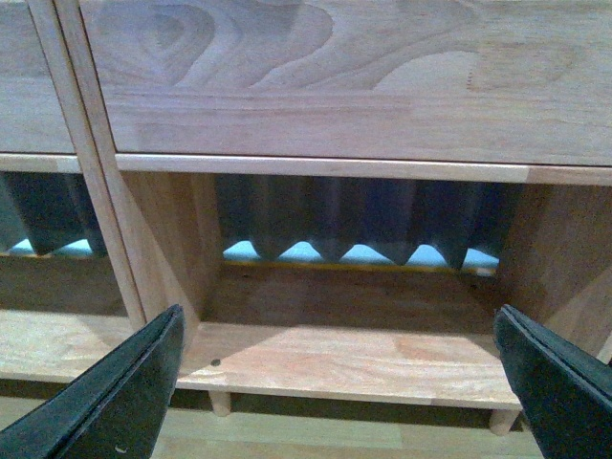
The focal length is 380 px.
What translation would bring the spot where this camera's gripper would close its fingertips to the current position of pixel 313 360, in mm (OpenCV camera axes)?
(3, 184, 517)

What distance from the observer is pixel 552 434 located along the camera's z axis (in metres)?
0.081

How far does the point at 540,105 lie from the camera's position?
32.5cm

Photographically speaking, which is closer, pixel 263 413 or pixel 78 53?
pixel 78 53

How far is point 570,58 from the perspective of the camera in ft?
0.997

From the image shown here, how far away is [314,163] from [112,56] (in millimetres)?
196

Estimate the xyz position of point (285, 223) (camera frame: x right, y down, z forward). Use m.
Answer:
(-0.045, -0.023, 0.817)

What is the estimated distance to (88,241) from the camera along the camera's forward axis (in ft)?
2.629

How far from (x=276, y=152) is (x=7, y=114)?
0.843 feet

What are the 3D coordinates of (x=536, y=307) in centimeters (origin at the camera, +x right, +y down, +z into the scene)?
(37.8, 12.1, 61.9)

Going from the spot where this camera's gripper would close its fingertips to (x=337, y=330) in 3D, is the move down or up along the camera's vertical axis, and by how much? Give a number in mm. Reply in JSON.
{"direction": "down", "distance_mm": 149}

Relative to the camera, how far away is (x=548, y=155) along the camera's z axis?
0.349m

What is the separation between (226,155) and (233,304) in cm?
43.0

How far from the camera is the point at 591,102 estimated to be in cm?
32.1

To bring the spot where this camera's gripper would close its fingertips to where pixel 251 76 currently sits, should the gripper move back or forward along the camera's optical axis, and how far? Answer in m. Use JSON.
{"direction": "forward", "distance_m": 0.220}

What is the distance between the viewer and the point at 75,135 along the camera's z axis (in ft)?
1.176

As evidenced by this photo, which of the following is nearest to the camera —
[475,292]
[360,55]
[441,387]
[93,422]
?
[93,422]

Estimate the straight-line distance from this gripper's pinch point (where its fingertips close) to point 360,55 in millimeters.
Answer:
269

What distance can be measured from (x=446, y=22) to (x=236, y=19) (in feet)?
0.541

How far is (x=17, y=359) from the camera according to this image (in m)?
0.619

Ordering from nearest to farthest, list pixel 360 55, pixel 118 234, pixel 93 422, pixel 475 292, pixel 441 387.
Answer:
pixel 93 422 < pixel 360 55 < pixel 118 234 < pixel 441 387 < pixel 475 292

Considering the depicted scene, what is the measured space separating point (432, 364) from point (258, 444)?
317 millimetres

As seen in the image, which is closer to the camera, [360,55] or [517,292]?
[360,55]

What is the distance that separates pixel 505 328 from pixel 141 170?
0.371 metres

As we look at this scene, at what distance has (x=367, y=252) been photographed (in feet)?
2.834

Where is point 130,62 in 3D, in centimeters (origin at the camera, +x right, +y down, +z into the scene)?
(-15.0, -14.7, 32.3)

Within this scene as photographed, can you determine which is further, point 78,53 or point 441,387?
point 441,387
